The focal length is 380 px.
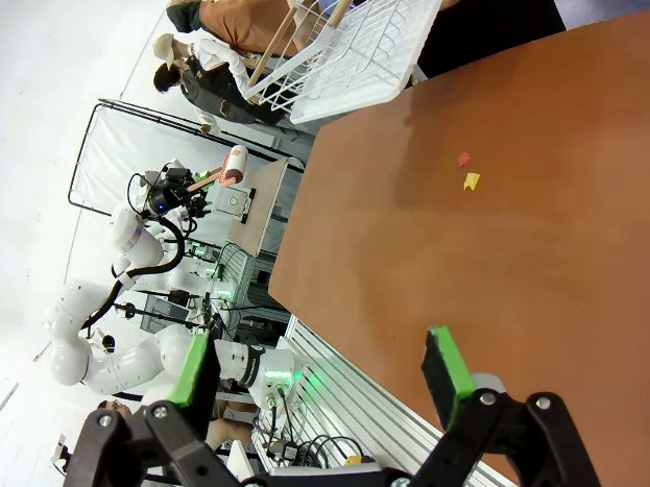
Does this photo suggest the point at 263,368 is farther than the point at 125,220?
Yes

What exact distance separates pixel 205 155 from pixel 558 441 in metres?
3.664

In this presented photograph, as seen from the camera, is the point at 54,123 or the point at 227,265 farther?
the point at 54,123

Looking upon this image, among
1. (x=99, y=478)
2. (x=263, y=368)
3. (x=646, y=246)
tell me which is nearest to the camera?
(x=99, y=478)

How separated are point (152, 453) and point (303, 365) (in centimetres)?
98.0

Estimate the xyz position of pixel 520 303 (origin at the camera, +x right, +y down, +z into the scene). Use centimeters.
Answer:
(23.1, 7.1, 40.3)

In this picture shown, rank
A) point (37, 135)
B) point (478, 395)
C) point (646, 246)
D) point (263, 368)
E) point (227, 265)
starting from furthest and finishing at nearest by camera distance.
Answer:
point (37, 135) → point (227, 265) → point (263, 368) → point (646, 246) → point (478, 395)

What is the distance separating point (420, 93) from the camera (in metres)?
0.747

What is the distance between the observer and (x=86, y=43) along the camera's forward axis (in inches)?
109.30

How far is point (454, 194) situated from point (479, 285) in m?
0.164

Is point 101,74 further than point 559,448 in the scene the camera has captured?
Yes

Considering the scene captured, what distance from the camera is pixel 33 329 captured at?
9.574 ft

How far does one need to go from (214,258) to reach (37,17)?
3.197 meters

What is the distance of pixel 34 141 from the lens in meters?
2.747

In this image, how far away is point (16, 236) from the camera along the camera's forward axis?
2787 millimetres

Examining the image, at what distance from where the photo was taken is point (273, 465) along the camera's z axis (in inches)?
37.58

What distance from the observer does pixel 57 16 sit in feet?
8.509

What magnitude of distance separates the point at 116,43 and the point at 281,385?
354.6cm

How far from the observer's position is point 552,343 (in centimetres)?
34.7

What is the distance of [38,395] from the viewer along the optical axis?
2.644m

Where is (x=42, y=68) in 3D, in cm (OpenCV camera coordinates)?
(-274.2, -171.6, 263.9)

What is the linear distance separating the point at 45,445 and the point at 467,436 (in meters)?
3.745

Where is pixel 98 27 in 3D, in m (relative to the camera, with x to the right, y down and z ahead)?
(-2.213, -2.125, 2.794)
